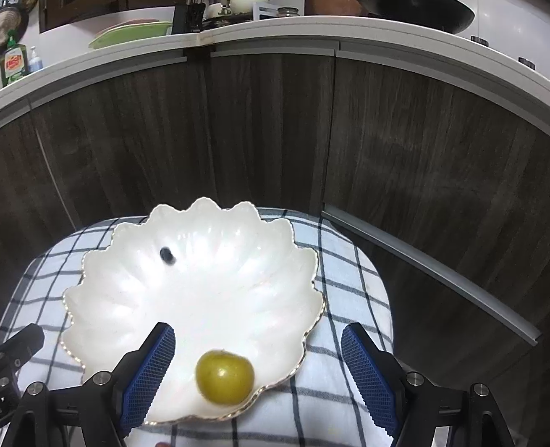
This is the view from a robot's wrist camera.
**camera to point (227, 319) distance pls
Reply in plain English.**
Around 27.4 centimeters.

**camera to point (92, 121) distance pls
Reply in plain English.**
Around 43.5 centimeters.

**camera to point (123, 155) distance pls
Reply in plain English.**
Around 53.4 centimeters.

**camera to point (108, 337) distance pls
Reply in plain English.**
Around 22.7 centimeters.

